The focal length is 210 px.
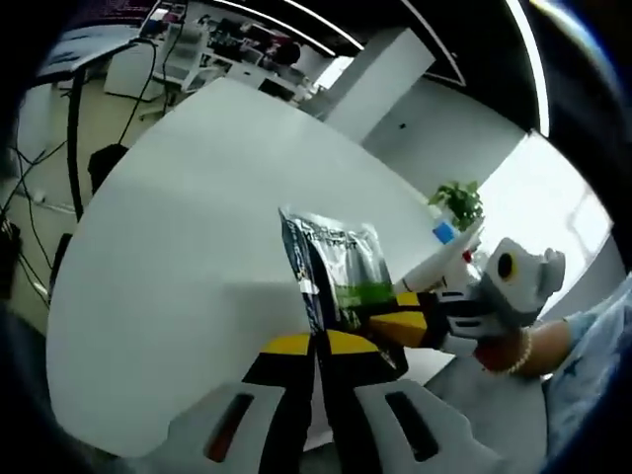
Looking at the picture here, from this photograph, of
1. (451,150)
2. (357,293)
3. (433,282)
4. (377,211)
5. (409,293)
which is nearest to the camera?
(357,293)

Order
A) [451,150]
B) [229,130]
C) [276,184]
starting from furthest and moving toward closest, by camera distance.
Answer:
[451,150]
[229,130]
[276,184]

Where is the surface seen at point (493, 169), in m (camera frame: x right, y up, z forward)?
(2.257, 0.885, 1.925)

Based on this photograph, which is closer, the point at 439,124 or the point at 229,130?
the point at 229,130

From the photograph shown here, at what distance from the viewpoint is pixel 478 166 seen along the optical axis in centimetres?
209.9

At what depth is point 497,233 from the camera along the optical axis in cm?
182.9

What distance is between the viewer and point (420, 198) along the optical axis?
4.554ft

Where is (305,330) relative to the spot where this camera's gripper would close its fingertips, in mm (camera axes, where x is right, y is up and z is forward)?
(-11, -35, 55)

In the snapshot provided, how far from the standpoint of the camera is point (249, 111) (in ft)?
1.62

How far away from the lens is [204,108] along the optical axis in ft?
1.17

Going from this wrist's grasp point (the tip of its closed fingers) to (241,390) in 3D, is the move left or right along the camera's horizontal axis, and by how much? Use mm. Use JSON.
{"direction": "left", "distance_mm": 23}

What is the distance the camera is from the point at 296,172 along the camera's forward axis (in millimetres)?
389

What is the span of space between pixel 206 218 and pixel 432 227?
100.5 centimetres

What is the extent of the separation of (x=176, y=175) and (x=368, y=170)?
766mm

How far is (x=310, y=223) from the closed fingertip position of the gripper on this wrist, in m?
0.07

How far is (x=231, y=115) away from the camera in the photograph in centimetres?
40.7

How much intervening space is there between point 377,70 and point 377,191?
2.60m

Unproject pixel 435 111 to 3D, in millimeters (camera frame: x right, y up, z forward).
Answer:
(1939, 2109, 2641)

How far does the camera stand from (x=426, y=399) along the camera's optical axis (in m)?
0.04

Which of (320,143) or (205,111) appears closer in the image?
(205,111)

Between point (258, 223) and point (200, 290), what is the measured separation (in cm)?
11.0

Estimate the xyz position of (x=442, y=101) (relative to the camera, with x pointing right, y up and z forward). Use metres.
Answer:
(2.090, 2.313, 2.547)

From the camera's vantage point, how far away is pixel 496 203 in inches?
73.81

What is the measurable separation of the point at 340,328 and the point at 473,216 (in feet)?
4.20

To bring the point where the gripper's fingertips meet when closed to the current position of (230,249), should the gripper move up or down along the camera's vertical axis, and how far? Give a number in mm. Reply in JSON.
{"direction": "up", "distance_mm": 39}

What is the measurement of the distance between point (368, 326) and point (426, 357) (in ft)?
0.61
